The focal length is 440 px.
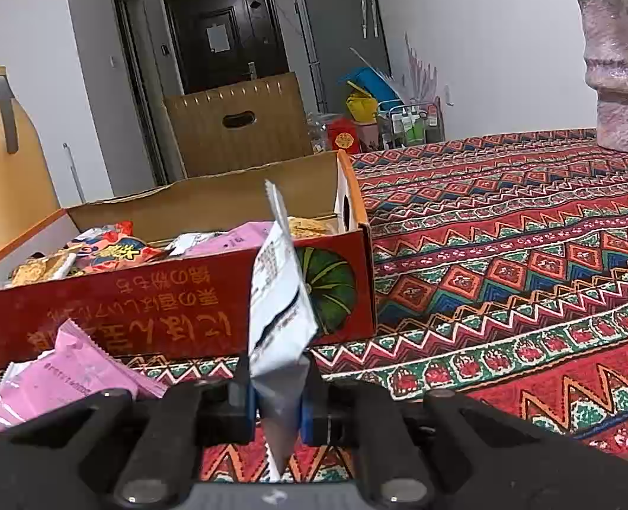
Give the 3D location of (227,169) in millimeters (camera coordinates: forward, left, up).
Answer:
(1197, 240, 240)

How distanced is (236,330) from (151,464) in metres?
0.193

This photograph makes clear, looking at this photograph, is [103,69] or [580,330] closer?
[580,330]

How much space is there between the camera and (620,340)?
0.200m

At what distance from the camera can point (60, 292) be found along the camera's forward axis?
240mm

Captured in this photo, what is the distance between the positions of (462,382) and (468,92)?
159.7 cm

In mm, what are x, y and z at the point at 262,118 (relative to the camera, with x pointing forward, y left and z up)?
(1205, 143, 387)

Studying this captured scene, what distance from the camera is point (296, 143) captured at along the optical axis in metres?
1.230

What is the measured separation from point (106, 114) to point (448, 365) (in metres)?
3.061

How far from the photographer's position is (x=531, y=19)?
94.4cm

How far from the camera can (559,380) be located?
0.188 meters

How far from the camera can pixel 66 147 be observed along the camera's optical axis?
2537 millimetres

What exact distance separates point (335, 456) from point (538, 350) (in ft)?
0.404

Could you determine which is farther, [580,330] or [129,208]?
[129,208]

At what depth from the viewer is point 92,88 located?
2503mm

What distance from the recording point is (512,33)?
107.1cm

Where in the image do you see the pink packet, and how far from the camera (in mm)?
(68, 375), 200 mm

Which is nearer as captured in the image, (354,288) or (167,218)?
(354,288)
